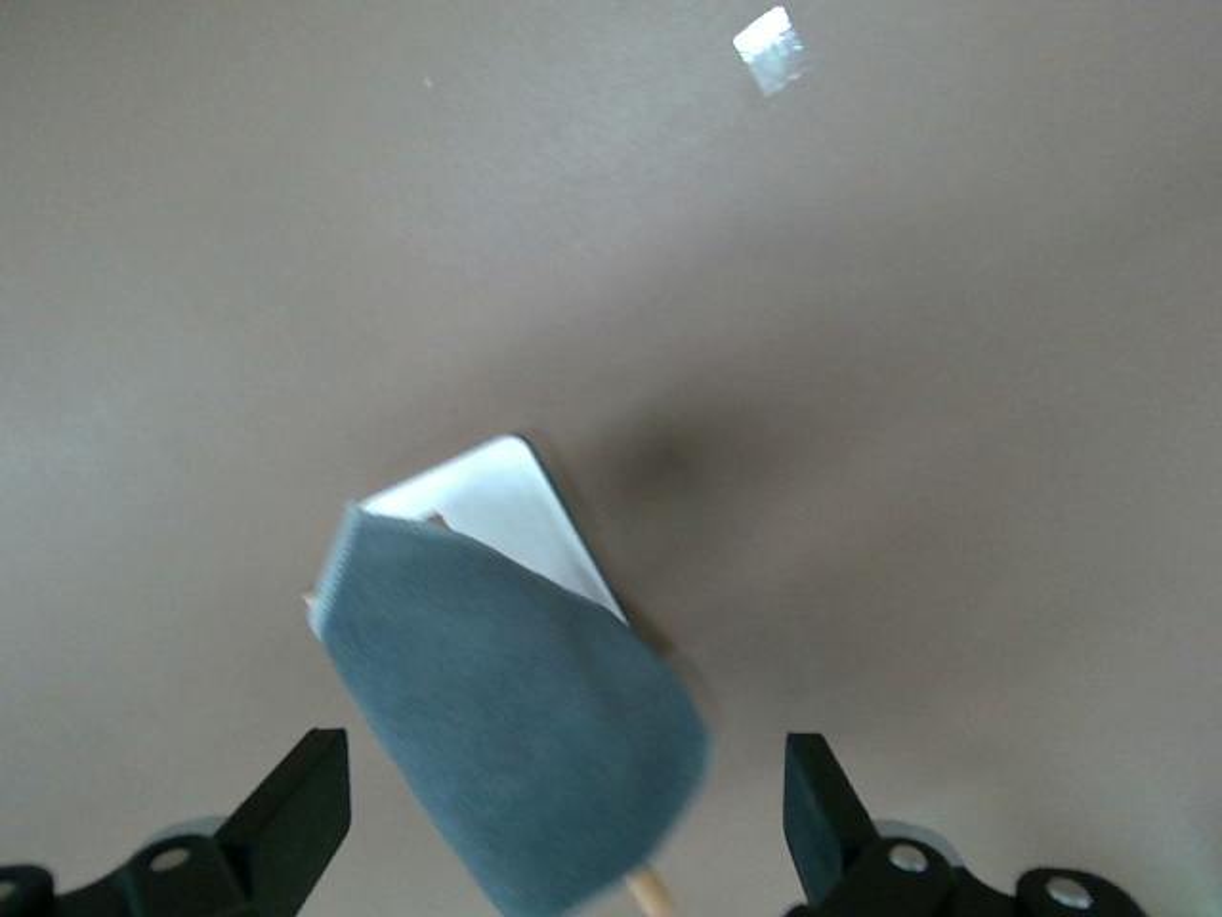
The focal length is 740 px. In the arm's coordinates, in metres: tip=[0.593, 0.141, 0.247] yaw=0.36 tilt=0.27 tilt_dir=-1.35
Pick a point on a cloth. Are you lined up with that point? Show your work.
Cloth: at (506, 726)
Spot straight below the gripper: (614, 416)
Error right in the picture ≈ -0.044 m
Error up in the picture ≈ -0.103 m
Picture right, in the arm's axes = (cos(yaw), sin(yaw)) = (cos(0.36), sin(0.36)) = (0.936, 0.352)
Picture up, in the arm's axes = (-sin(yaw), cos(yaw)) = (-0.352, 0.936)
Move = error right × picture right + error up × picture up = -0.044 × (0.936, 0.352) + (-0.103) × (-0.352, 0.936) = (-0.005, -0.112) m
New position = tip + move = (0.593, 0.141) + (-0.005, -0.112) = (0.588, 0.029) m
Length of the move = √((-0.005)² + (-0.112)²) = 0.112 m
Lined up (within 0.02 m)? 0.112 ≥ 0.02, so no
